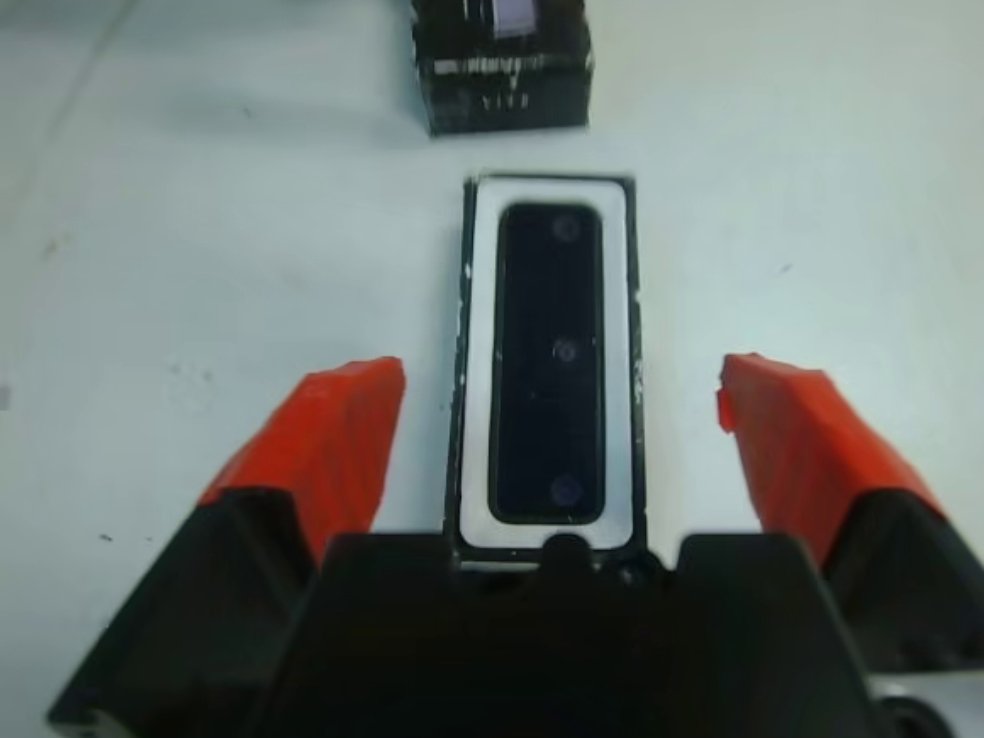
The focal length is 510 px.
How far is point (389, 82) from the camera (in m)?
0.181
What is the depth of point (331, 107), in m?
0.176
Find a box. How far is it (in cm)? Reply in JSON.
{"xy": [503, 43], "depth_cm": 15.6}
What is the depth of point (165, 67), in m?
0.176
